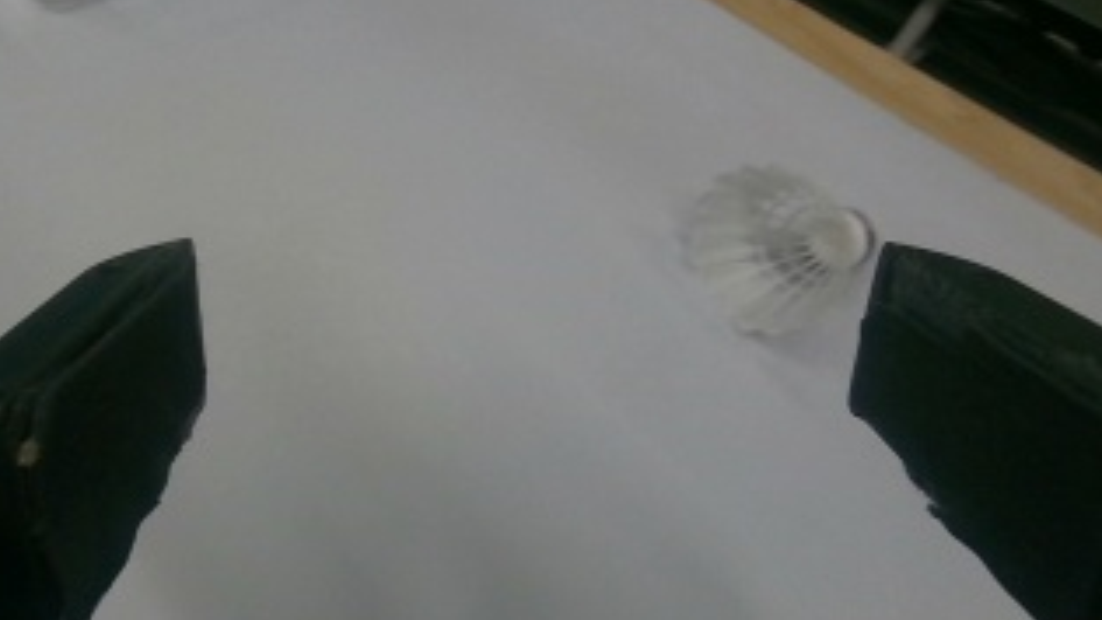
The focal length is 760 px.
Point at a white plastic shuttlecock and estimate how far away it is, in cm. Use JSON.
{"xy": [778, 243], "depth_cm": 31.9}
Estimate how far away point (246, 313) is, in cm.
26.2
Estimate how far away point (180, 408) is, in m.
0.08
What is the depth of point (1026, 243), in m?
0.35
